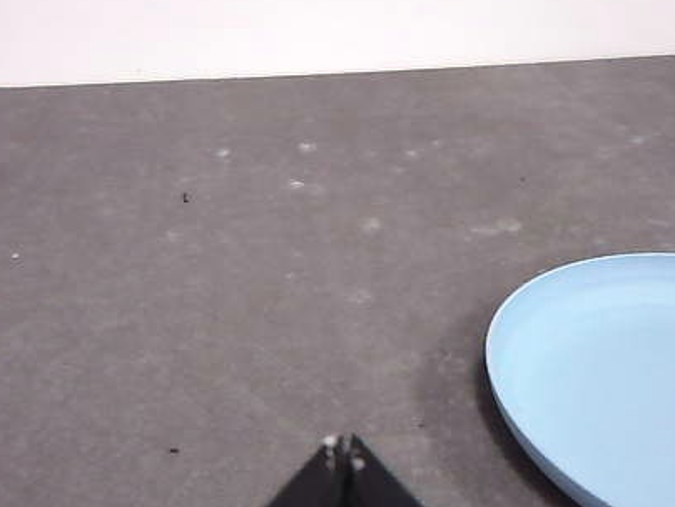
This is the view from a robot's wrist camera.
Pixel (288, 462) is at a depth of 28.9 centimeters.
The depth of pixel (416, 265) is 43.0 centimeters.
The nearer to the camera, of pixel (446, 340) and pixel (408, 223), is pixel (446, 340).
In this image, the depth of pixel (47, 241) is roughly 45.0 centimeters.
